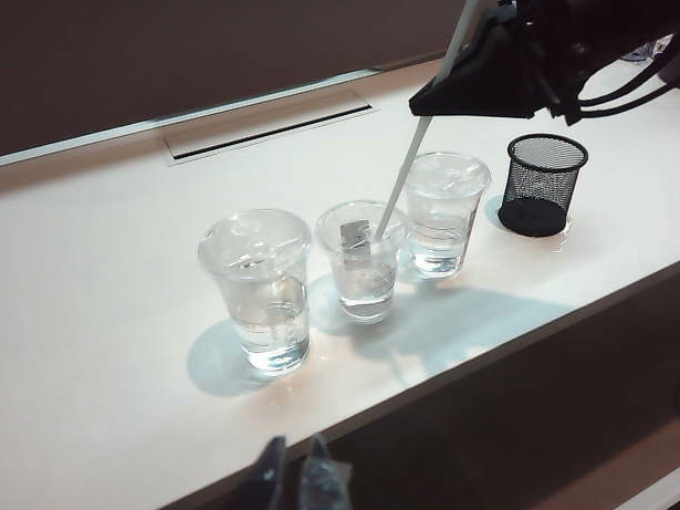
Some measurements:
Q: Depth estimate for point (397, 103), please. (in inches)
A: 37.6 inches.
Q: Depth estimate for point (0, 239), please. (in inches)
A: 27.5 inches.
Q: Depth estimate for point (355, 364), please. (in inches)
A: 19.7 inches.
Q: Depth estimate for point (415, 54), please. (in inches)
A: 42.3 inches.
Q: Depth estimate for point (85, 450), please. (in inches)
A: 17.7 inches.
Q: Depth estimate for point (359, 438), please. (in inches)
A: 46.6 inches.
